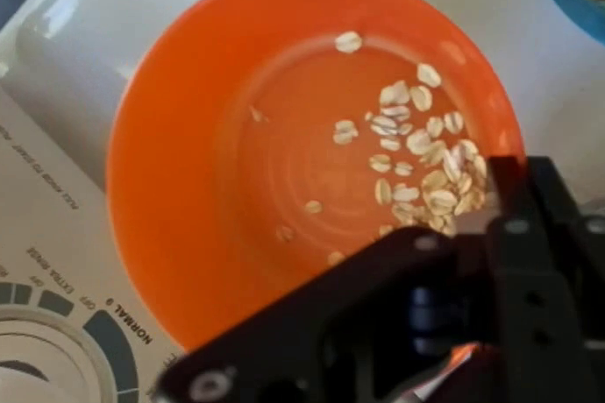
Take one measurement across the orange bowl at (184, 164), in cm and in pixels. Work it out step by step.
Real size ≈ 11.1 cm
Edge pixels: (110, 212), (474, 45)
Size in the image = √((474 - 110)² + (212 - 45)²) = 400 px
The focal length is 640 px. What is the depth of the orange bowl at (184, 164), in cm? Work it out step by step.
Depth = focal length × real size / size in the image = 640 × 11.1 / 400 = 17.8 cm
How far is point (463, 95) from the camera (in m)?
0.18
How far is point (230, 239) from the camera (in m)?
0.20
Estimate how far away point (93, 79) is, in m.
0.29
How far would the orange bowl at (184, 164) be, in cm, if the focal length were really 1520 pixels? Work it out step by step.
Depth = focal length × real size / size in the image = 1520 × 11.1 / 400 = 42.2 cm
